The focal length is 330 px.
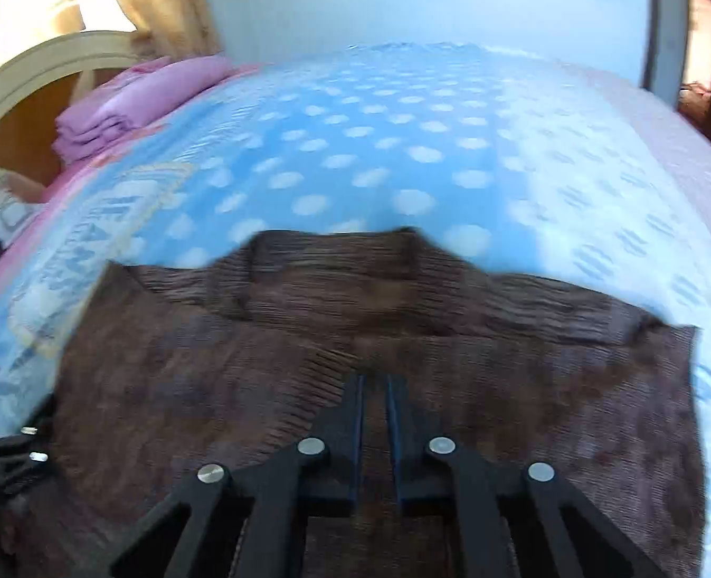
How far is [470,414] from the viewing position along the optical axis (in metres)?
0.122

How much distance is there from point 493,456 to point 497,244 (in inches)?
5.16

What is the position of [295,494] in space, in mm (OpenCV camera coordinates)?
(-14, 44, 60)

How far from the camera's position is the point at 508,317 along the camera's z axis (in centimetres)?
14.5

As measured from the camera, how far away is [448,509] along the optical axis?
5.9 cm

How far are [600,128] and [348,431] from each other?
1.592ft

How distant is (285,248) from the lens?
21.5 cm

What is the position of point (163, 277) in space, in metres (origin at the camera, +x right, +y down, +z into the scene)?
(-0.156, -0.010, 0.231)

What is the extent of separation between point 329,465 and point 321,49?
2.245m

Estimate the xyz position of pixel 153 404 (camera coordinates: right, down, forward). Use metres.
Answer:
(-0.120, 0.066, 0.155)

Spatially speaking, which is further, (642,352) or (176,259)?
(176,259)

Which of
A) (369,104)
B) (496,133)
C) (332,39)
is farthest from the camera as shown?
(332,39)

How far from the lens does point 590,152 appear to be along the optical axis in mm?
262

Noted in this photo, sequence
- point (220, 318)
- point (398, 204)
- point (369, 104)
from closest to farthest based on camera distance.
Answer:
point (220, 318), point (398, 204), point (369, 104)

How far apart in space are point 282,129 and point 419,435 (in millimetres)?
416

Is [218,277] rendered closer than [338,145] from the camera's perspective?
Yes

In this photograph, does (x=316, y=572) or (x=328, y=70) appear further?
(x=328, y=70)

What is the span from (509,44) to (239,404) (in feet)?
6.772

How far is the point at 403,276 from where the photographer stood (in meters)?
0.179

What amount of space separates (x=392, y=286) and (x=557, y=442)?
0.115 metres

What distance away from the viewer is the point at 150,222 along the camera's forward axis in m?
0.292

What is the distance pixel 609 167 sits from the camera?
242 millimetres

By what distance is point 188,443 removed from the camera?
137 mm
